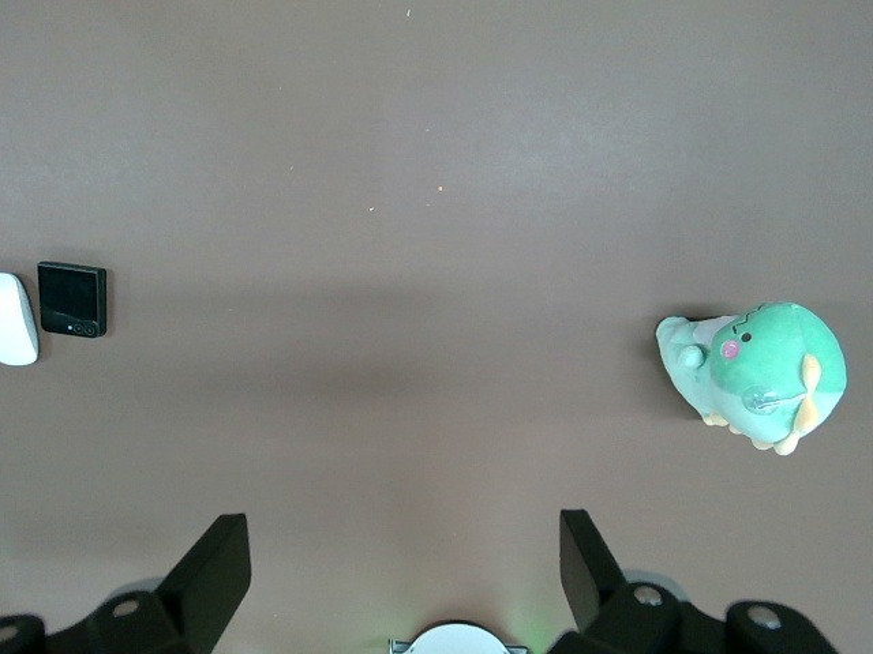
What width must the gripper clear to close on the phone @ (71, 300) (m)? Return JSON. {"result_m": 0.079}
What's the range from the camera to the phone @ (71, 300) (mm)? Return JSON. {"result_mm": 613}
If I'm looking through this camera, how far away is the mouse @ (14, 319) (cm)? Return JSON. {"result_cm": 61.5}
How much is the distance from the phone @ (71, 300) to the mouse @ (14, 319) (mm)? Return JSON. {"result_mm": 73}
